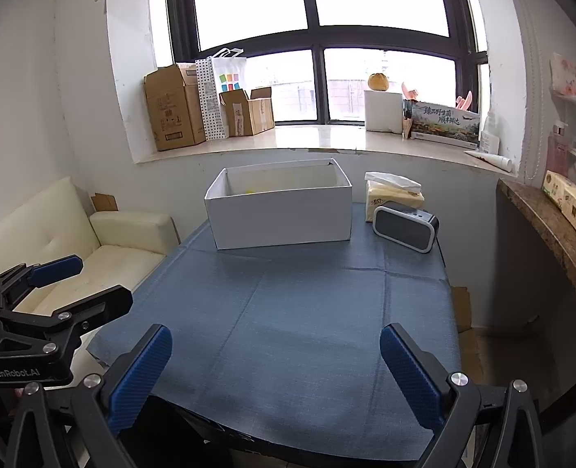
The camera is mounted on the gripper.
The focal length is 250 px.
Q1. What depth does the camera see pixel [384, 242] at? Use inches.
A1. 19.8 inches

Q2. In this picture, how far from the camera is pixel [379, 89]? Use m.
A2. 0.891 meters

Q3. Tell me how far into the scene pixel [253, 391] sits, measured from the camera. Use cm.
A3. 26.0 centimeters

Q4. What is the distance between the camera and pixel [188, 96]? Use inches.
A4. 35.0 inches

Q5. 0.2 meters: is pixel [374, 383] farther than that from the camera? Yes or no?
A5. yes

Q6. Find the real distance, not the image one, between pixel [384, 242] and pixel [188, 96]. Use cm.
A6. 93.9 centimeters

